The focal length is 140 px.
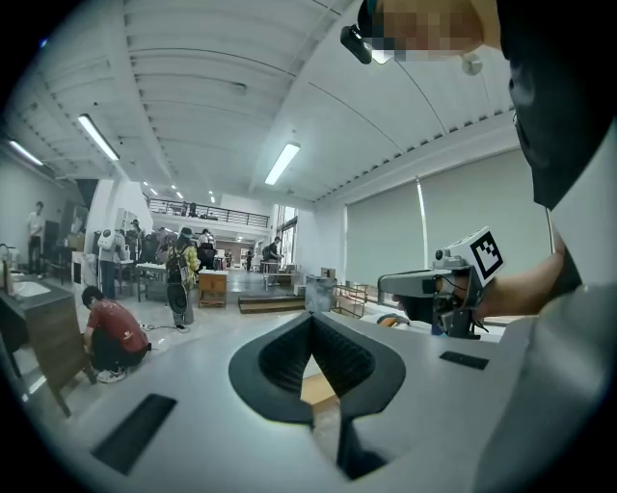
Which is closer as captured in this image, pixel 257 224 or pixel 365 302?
pixel 365 302

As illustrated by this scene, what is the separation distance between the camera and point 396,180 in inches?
89.33

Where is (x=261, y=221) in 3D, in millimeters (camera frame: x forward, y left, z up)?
(5309, 1767, 816)

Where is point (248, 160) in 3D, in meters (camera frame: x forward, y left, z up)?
(2.384, 1.123, 1.551)

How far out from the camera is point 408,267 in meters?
2.11

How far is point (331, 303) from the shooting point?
3.07m

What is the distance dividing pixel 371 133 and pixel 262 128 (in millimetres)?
1518

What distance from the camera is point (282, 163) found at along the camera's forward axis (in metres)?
2.02

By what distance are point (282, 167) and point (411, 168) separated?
212.3 cm

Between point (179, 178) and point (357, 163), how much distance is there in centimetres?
391.5

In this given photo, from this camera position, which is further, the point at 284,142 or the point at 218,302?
the point at 218,302

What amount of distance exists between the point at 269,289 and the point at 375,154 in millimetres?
4152

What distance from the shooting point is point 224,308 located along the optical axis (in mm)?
2789

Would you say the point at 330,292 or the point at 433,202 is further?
the point at 330,292

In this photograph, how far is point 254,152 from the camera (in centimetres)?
217.5

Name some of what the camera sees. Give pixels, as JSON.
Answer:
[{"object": "table", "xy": [318, 390]}]

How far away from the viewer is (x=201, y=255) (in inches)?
133.90

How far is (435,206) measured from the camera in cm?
178.2
